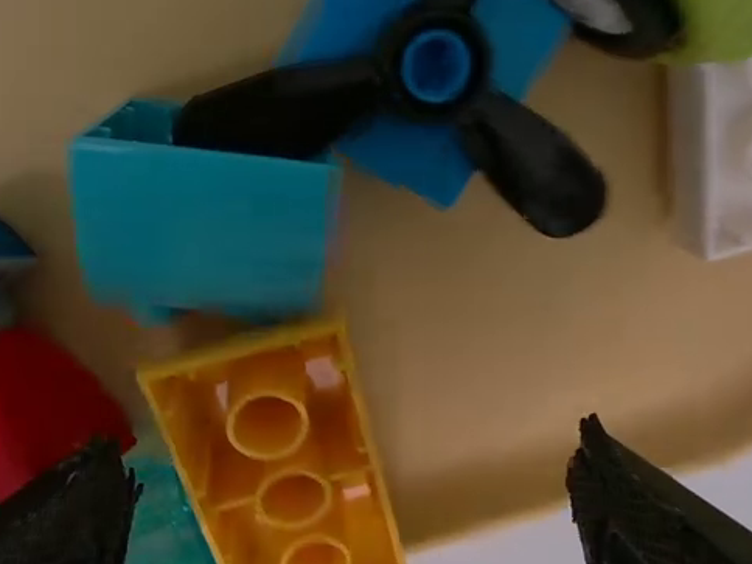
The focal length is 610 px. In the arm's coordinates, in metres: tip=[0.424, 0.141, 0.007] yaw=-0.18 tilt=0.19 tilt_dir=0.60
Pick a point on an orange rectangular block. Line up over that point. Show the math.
Orange rectangular block: at (294, 497)
Going straight down, the gripper lands at: (332, 428)
Error right in the image ≈ -0.008 m
Error up in the image ≈ -0.013 m
Image right, in the arm's axes = (cos(yaw), sin(yaw)) = (cos(-0.18), sin(-0.18)) = (0.984, -0.179)
Image up, in the arm's axes = (-sin(yaw), cos(yaw)) = (0.179, 0.984)
Move = error right * image right + error up * image up = -0.008 * (0.984, -0.179) + (-0.013) * (0.179, 0.984) = (-0.010, -0.011) m
New position = tip + move = (0.424, 0.141) + (-0.010, -0.011) = (0.414, 0.130) m
Length of the move = sqrt((-0.010)^2 + (-0.011)^2) = 0.015 m
Lined up already (within 0.02 m)? 0.015 < 0.02, so yes
